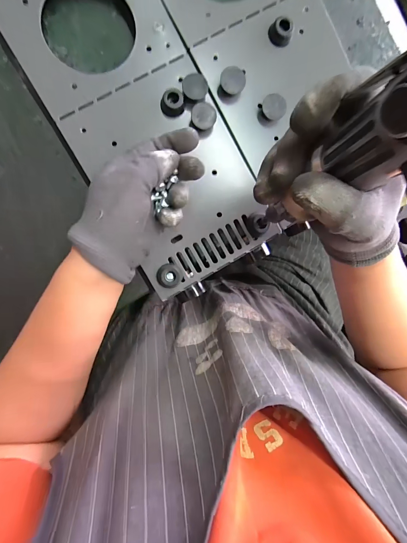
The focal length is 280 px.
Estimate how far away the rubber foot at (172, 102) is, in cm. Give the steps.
Endpoints: (172, 87), (172, 117)
Real span ≈ 3.0 cm
Span in pixels = 117 - 87 = 30 px
Distance = focal length × real span / span in pixels = 280 × 3.0 / 30 = 28.0 cm
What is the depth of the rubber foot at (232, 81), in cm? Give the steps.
Endpoints: (232, 66), (232, 96)
Real span ≈ 3.0 cm
Span in pixels = 96 - 66 = 30 px
Distance = focal length × real span / span in pixels = 280 × 3.0 / 30 = 28.0 cm
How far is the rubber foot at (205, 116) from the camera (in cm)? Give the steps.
Endpoints: (203, 101), (203, 131)
Real span ≈ 3.0 cm
Span in pixels = 131 - 101 = 30 px
Distance = focal length × real span / span in pixels = 280 × 3.0 / 30 = 28.0 cm
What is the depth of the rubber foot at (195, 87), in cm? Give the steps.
Endpoints: (195, 72), (195, 102)
Real span ≈ 2.9 cm
Span in pixels = 102 - 72 = 30 px
Distance = focal length × real span / span in pixels = 280 × 2.9 / 30 = 27.1 cm
